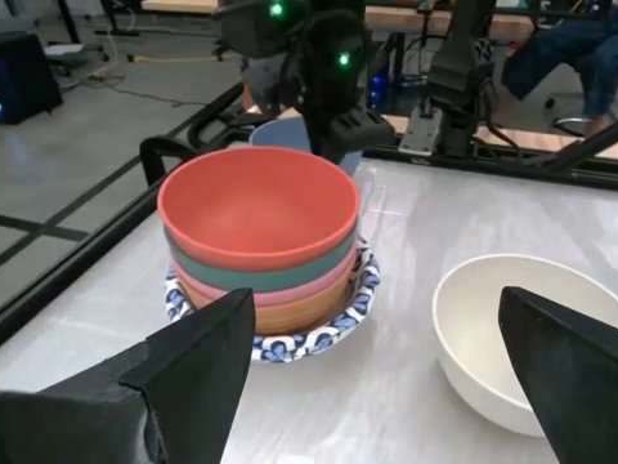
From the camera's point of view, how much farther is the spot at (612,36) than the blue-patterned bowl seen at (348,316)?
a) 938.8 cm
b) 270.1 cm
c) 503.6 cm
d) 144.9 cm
d)
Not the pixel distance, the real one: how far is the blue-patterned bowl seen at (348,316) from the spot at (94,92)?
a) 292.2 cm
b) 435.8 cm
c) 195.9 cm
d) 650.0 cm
b)
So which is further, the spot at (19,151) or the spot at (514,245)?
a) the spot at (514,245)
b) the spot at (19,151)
b)
